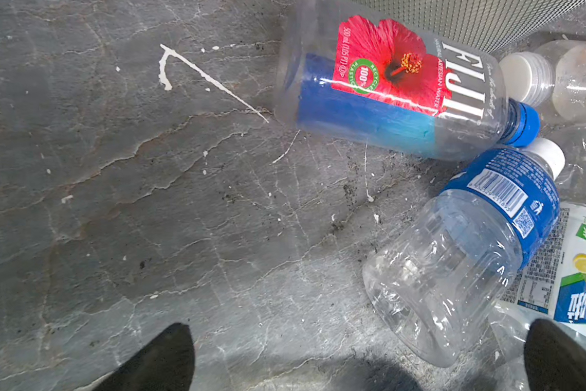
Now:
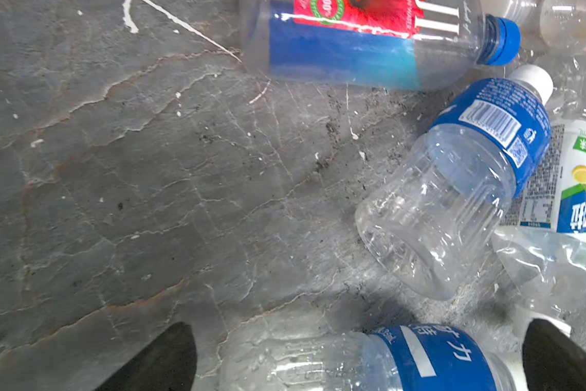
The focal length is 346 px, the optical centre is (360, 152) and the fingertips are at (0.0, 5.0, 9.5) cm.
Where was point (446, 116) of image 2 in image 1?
[457, 181]
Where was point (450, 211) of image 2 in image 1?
[454, 274]
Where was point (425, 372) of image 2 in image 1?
out of view
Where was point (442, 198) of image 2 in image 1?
[448, 259]
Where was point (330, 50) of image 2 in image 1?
[359, 116]
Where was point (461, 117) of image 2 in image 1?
[469, 184]
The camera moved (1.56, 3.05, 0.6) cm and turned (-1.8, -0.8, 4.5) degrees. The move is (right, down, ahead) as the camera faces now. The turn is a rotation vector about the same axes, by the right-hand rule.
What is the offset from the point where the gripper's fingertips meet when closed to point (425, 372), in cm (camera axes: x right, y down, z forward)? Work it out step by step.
Match in image 1: out of view, so can't triangulate
Estimated depth ≈ 15.0 cm
Right of the camera ≈ 2.8 cm
Down from the camera ≈ 9.0 cm
Offset = (right, down, depth) - fingertips = (2.8, 9.0, 15.0) - (0.0, 5.0, 9.5) = (2.8, 4.0, 5.5) cm
Between the fingers? no
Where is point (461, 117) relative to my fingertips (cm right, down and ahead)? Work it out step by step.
Match in image 1: (469, 184)
Lens distortion: small, but non-square pixels can throw off triangulation
Estimated depth ≈ 19.7 cm
Right of the camera ≈ 5.7 cm
Down from the camera ≈ -1.8 cm
Offset = (right, down, depth) - fingertips = (5.7, -1.8, 19.7) - (0.0, 5.0, 9.5) = (5.7, -6.8, 10.2) cm
Between the fingers? no
